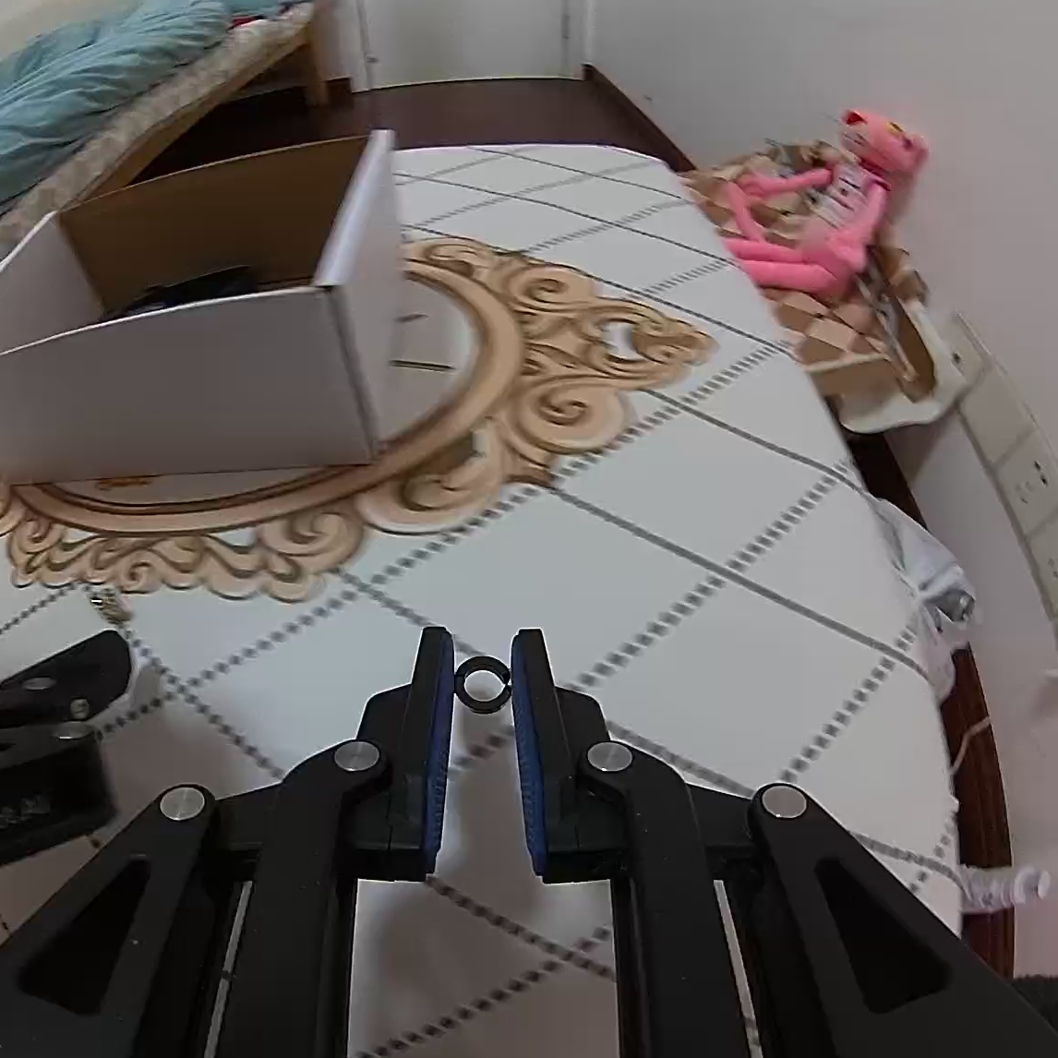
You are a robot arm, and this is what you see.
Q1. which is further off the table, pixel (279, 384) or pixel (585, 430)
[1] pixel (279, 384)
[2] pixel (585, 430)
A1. [1] pixel (279, 384)

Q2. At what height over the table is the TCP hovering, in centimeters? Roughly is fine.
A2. 2 cm.

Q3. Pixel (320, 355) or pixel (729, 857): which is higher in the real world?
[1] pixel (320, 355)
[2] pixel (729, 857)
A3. [2] pixel (729, 857)

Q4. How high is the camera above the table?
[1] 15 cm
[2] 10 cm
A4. [1] 15 cm

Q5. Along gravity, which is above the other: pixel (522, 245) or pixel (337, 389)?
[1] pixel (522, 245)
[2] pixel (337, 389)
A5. [2] pixel (337, 389)

